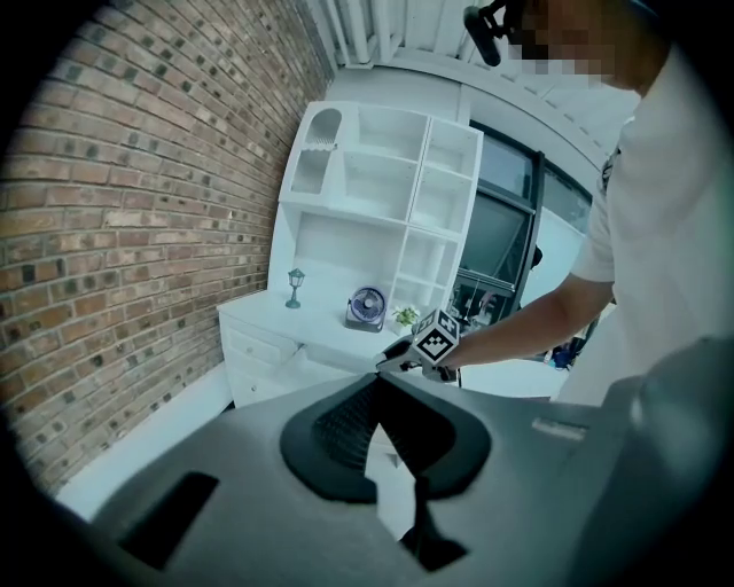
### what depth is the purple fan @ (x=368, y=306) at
The camera is 72.2cm from the purple fan @ (x=368, y=306).

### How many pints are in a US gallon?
Eight pints

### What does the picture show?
A gripper's view of a white desk with shelves beside a brick wall, with a person in a white top reaching in from the right.

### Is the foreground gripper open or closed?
It looks closed, with its tips together.

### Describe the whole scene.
A white desk with a tall shelf unit stands next to a brick wall, and a lamp-shaped ornament, a small fan and a green plant sit on it. A person in a white top stands on the right with an arm stretched out, near a device marked with black and white patterns. Dark-framed windows or glass panels are behind them, and the gripper's dark jaws fill the foreground.

